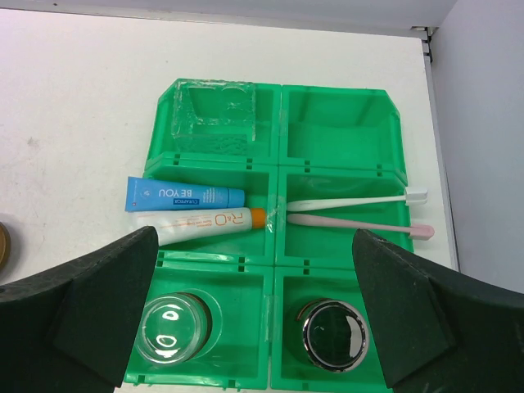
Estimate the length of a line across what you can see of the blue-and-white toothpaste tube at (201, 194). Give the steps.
True size: about 14.7 cm
Edges: (127, 194), (244, 194)
Size in pixels = 244 - 127 = 117 px
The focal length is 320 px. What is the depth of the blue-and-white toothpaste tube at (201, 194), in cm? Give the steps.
Distance = focal length * true size / size in pixels = 320 * 14.7 / 117 = 40.2 cm
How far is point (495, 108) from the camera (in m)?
0.433
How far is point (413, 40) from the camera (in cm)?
56.3
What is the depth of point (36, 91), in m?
0.512
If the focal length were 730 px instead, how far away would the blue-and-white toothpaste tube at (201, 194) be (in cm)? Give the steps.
Distance = focal length * true size / size in pixels = 730 * 14.7 / 117 = 91.7 cm
